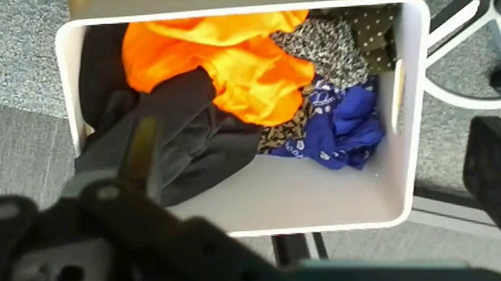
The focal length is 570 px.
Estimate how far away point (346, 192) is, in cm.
75.2
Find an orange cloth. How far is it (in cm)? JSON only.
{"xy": [224, 44], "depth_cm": 64.0}
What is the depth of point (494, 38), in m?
1.492
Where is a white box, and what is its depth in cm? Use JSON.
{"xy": [287, 196], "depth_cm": 75.6}
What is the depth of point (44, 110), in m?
1.613
